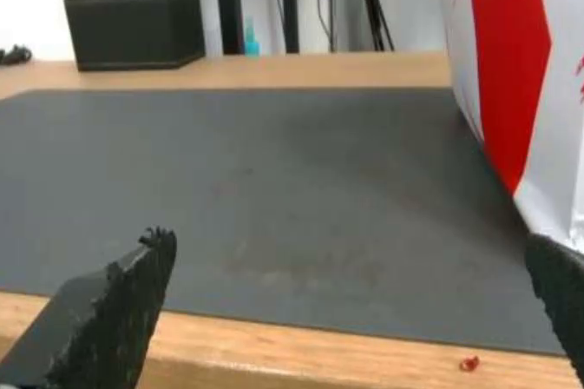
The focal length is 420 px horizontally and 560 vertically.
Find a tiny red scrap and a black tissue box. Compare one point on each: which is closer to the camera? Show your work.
Tiny red scrap: pixel (469, 365), depth ≈ 18.2 cm
Black tissue box: pixel (148, 29), depth ≈ 71.4 cm
Compare the depths: 18.2 < 71.4
Closer: tiny red scrap
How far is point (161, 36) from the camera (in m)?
0.713
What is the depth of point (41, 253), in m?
0.277
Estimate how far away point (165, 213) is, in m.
0.310
